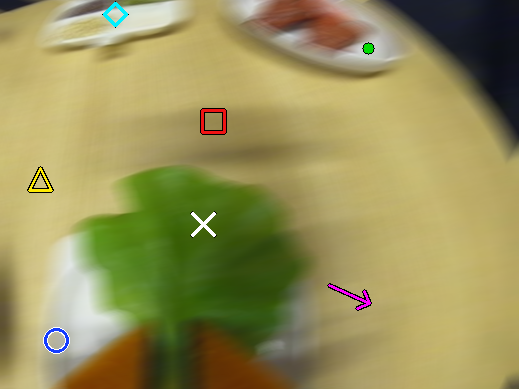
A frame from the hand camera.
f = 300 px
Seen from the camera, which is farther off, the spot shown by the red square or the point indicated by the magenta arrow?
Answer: The spot shown by the red square
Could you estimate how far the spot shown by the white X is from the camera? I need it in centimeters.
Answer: 15.2cm
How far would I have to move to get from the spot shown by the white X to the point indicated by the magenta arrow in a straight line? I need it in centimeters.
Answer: 11.8cm
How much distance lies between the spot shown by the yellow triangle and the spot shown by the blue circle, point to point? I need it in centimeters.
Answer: 13.0cm
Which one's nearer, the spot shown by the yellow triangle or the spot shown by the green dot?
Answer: The spot shown by the yellow triangle
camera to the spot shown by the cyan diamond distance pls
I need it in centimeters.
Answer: 26.2cm
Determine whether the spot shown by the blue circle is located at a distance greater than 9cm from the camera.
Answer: Yes
